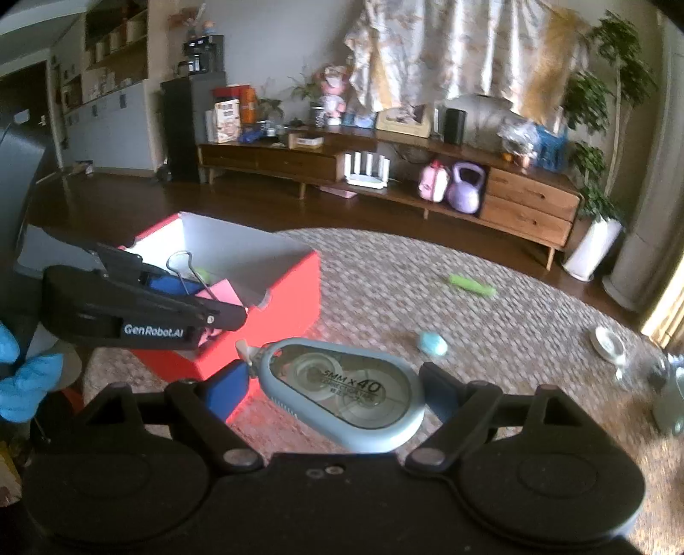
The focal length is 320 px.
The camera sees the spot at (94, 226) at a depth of 6.0 feet.
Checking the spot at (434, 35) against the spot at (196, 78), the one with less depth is the spot at (434, 35).
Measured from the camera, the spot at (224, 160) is 6.7 feet away.
